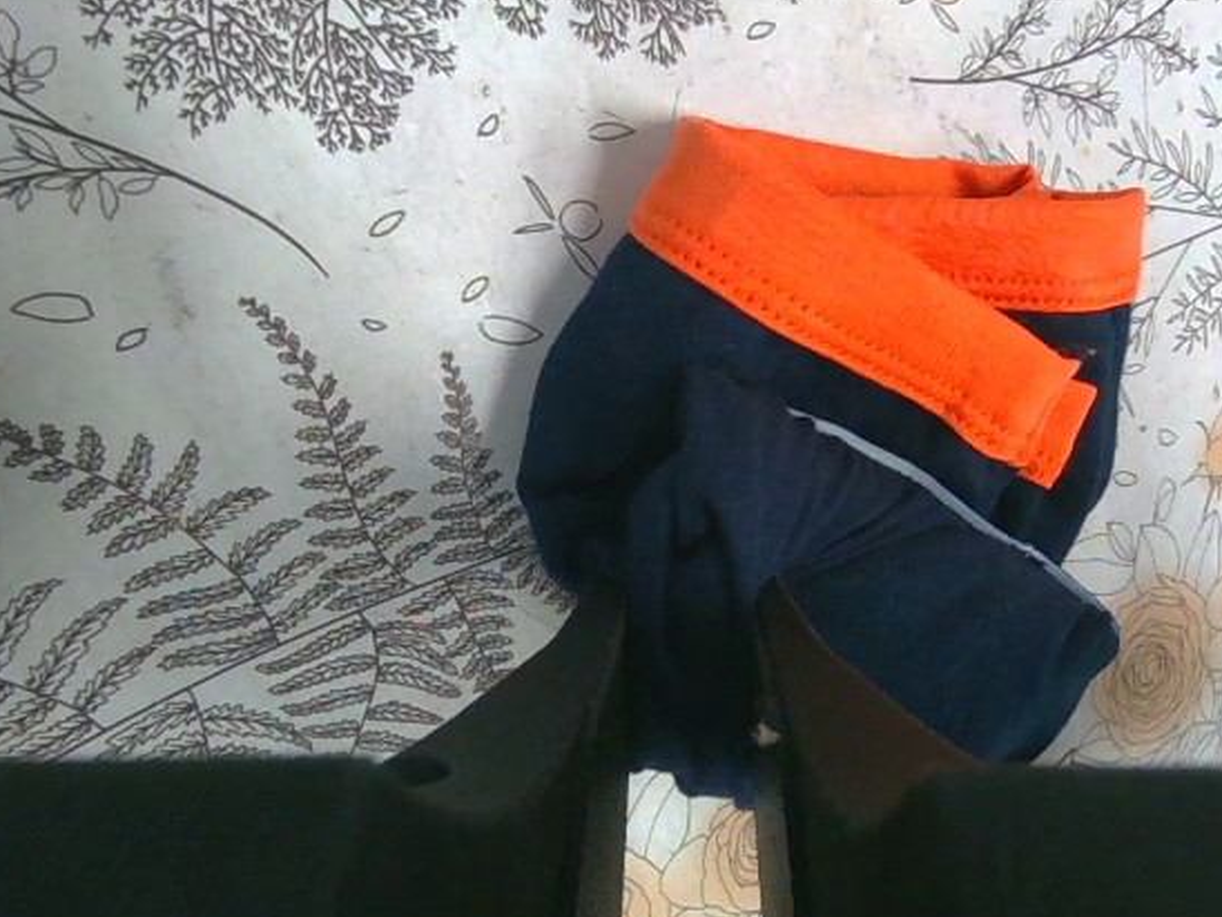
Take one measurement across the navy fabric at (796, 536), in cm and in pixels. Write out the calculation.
True span ≈ 8.5 cm
Opposite edges: (521, 496), (1057, 574)
Span in the image = sqrt((1057 - 521)^2 + (574 - 496)^2) = 542 px
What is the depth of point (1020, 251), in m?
0.15
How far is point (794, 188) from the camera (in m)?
0.13
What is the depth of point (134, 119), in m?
0.12
